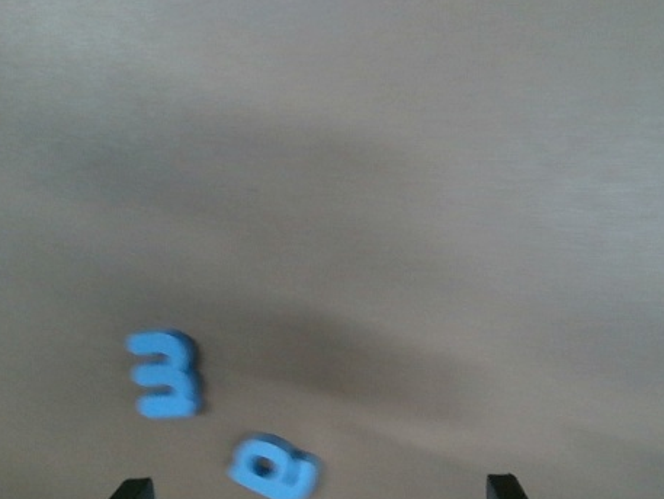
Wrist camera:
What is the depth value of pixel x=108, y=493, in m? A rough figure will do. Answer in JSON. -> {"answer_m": 0.25}
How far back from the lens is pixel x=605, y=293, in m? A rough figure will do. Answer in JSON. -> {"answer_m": 0.21}
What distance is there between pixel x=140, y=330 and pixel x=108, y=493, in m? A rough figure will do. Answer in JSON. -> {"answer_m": 0.08}
